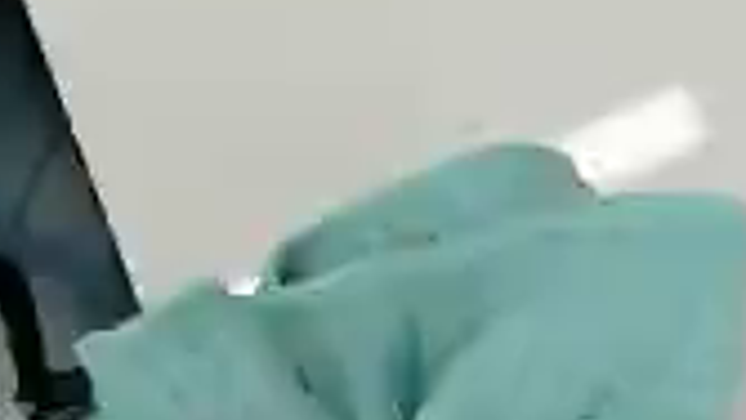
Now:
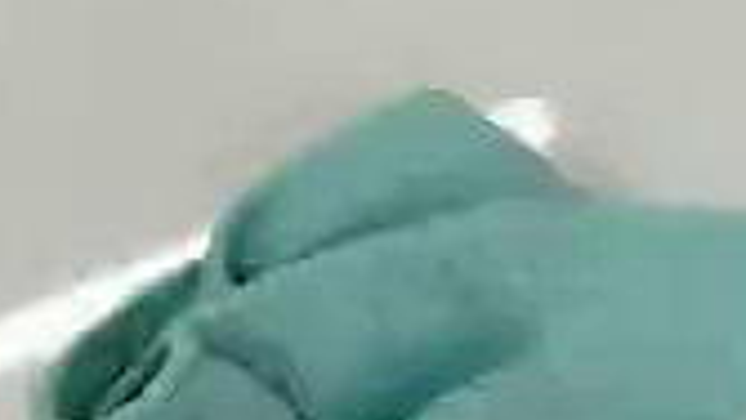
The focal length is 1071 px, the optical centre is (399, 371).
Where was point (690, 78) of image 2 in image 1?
out of view
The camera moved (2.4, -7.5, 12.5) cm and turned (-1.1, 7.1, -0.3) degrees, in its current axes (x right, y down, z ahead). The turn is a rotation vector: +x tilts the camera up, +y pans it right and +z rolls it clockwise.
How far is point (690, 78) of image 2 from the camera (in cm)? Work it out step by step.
Same point in image 1: out of view, so can't triangulate
Depth ~ 20.8 cm
